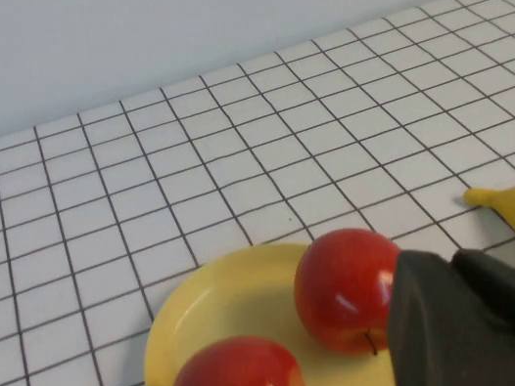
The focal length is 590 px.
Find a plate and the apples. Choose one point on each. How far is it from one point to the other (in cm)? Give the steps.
Plate: pixel (227, 294), depth ≈ 44.9 cm
Apples: pixel (237, 370), depth ≈ 32.4 cm
Difference in the image plane ≈ 1.5 cm
Depth difference = 44.9 − 32.4 = 12.5 cm
Distance = √(difference in the image plane² + depth difference²) = √(1.5² + 12.5²) = 12.6 cm
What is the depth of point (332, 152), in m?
0.552
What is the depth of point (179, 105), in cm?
64.9
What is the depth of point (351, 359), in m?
0.397
